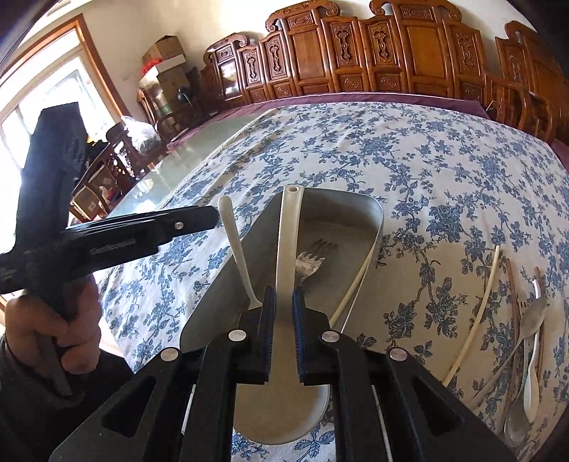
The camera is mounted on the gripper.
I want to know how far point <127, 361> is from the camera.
Approximately 21.2 centimeters
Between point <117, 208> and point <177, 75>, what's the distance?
Approximately 158.4 centimeters
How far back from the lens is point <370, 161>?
Approximately 31.9 centimeters
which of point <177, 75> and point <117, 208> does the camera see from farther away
Point <177, 75>
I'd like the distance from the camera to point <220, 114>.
Approximately 153.3 centimeters
